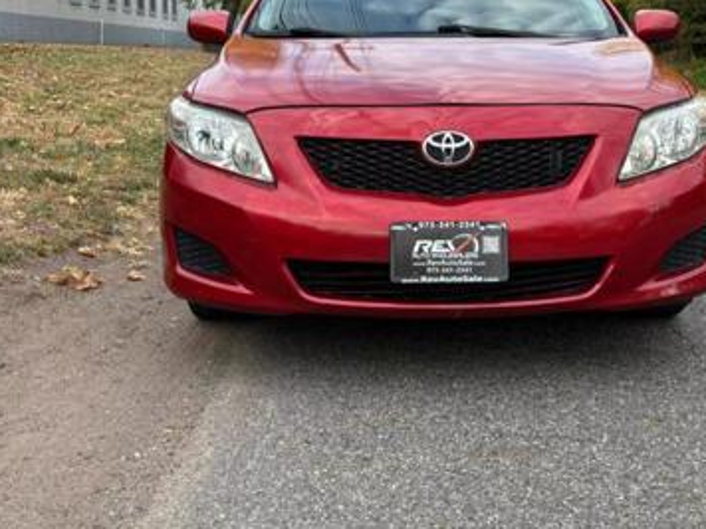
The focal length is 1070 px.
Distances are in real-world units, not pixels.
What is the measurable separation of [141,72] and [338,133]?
56.9ft

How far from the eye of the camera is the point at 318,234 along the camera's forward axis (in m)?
3.21

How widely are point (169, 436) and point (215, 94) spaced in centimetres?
114

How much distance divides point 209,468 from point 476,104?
4.39ft

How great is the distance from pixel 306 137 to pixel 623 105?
101 centimetres

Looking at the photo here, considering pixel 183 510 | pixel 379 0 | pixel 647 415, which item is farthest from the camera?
pixel 379 0

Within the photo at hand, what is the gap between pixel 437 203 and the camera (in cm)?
320

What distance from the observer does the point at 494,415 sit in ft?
10.4

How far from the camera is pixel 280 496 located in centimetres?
270

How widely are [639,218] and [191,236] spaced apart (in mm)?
1435

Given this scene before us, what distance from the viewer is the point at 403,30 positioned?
421cm

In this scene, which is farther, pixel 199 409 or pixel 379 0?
pixel 379 0

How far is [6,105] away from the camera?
34.9ft

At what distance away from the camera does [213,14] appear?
4859 millimetres

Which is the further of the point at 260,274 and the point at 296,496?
the point at 260,274

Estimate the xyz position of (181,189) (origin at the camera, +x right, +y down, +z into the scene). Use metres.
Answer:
(-0.55, -0.25, 3.49)

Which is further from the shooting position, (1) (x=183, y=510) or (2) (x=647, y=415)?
(2) (x=647, y=415)

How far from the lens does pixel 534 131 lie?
10.6 feet

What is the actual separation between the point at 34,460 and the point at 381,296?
42.8 inches

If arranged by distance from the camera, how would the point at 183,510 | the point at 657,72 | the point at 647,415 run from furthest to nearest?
the point at 657,72
the point at 647,415
the point at 183,510

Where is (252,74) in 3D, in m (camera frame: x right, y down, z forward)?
(-0.34, -0.65, 3.64)

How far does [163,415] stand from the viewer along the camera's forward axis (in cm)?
329

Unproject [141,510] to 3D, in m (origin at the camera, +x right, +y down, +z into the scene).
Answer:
(-0.51, 0.59, 2.66)
